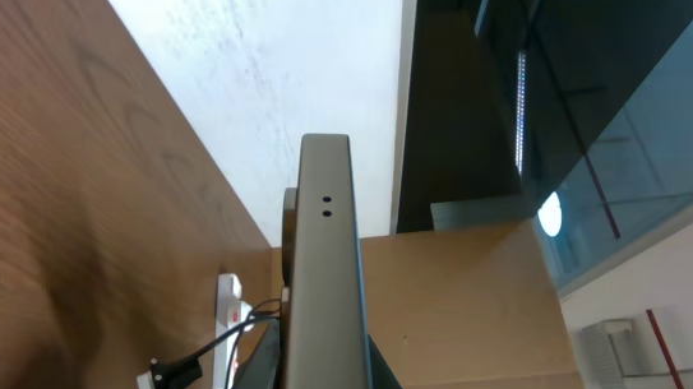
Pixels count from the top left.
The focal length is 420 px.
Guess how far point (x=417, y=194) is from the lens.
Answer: 107.4 cm
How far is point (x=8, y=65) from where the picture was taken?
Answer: 32.6 cm
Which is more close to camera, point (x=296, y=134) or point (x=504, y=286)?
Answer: point (x=296, y=134)
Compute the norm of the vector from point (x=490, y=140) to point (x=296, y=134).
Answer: 43.0 cm
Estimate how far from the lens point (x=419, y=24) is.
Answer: 61.8 cm
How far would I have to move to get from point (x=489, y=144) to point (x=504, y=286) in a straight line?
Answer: 41.1 cm
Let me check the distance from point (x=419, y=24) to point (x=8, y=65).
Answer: 50.5 cm
